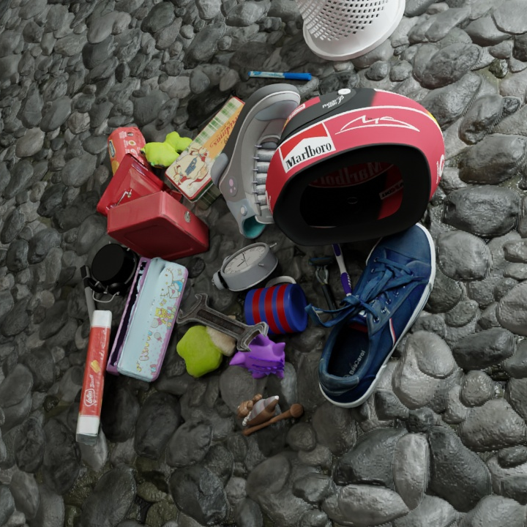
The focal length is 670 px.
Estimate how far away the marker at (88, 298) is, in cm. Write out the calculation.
Edges: (80, 266), (91, 325)
Real span across the line of sight: about 11.5 cm
Span in pixels = sqrt((91 - 80)^2 + (325 - 266)^2) = 60 px
Depth = focal length * real span / span in pixels = 670 * 11.5 / 60 = 128.4 cm
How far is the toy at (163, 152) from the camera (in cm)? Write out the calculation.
Edges: (149, 163), (178, 133)
Real span across the line of sight: about 8.3 cm
Span in pixels = sqrt((178 - 149)^2 + (163 - 133)^2) = 42 px
Depth = focal length * real span / span in pixels = 670 * 8.3 / 42 = 132.4 cm
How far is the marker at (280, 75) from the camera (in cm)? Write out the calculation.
Edges: (247, 75), (312, 77)
Real span across the line of sight: about 12.4 cm
Span in pixels = sqrt((312 - 247)^2 + (77 - 75)^2) = 65 px
Depth = focal length * real span / span in pixels = 670 * 12.4 / 65 = 127.8 cm
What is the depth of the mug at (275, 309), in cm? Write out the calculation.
Edges: (243, 305), (307, 305)
Real span across the line of sight: about 10.2 cm
Span in pixels = 307 - 243 = 64 px
Depth = focal length * real span / span in pixels = 670 * 10.2 / 64 = 106.8 cm
